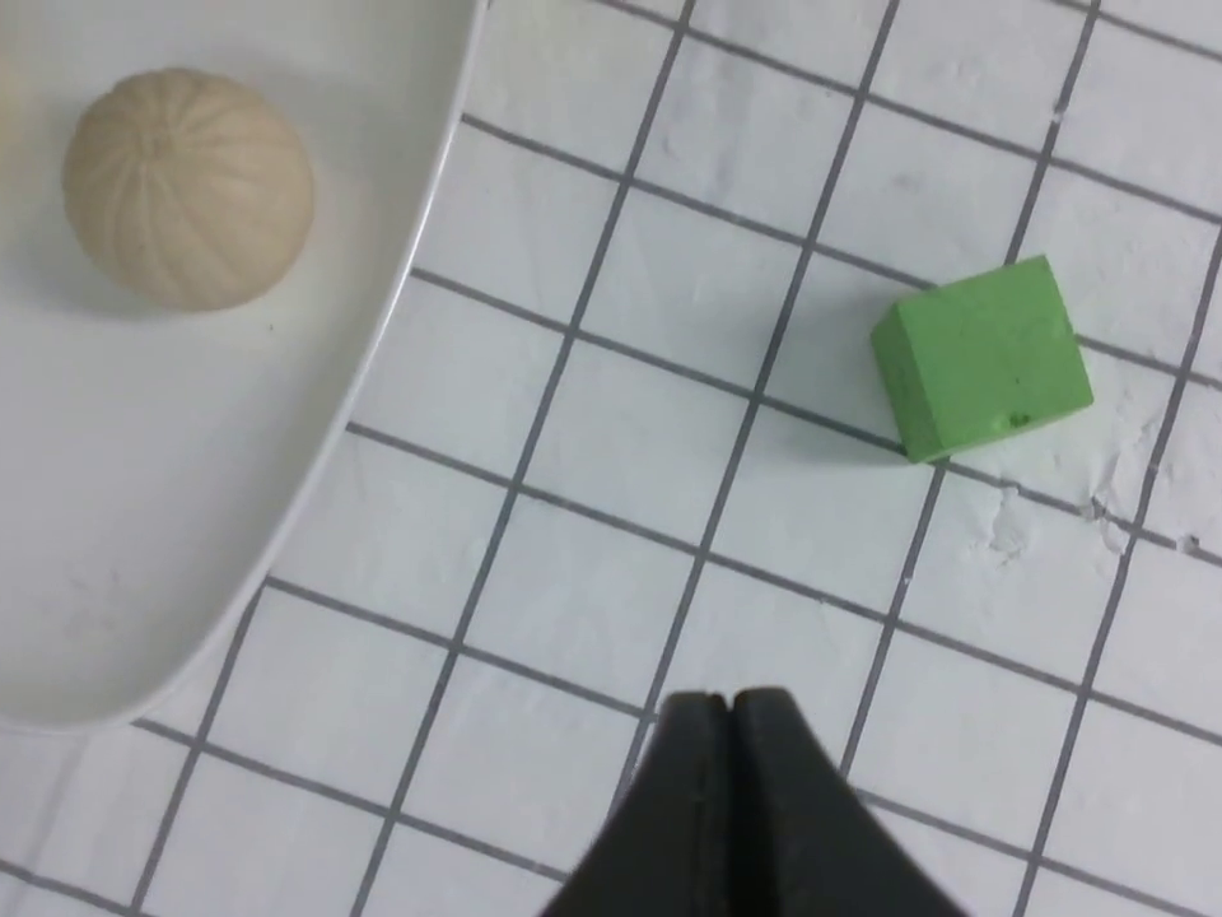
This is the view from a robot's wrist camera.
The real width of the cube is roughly 4.5 cm.
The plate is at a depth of 27.3 cm.
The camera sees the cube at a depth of 25.4 cm.
